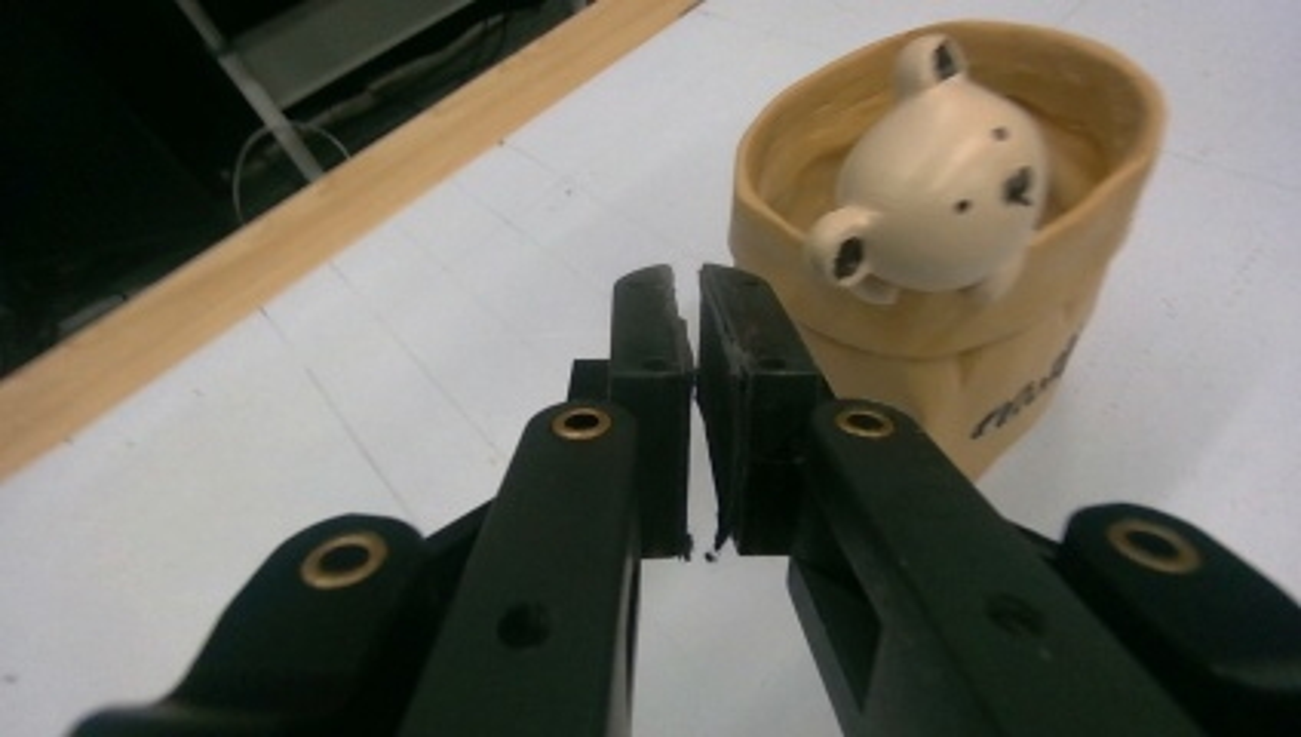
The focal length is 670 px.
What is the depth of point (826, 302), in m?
0.11
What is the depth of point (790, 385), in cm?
8.2
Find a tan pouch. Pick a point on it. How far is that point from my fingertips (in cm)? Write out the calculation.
Where the fingertips would meet: pixel (680, 340), depth ≈ 10.8 cm
Tan pouch: pixel (958, 360), depth ≈ 11.4 cm
Ahead = object depth - fingertip depth = 11.4 - 10.8 = 0.6 cm
Right of the fingertips ≈ 4.8 cm
Down from the fingertips ≈ 0.3 cm
Total distance = √(ahead² + right² + down²) = √(0.6² + 4.8² + 0.3²) = 4.8 cm
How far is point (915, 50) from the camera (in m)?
0.09
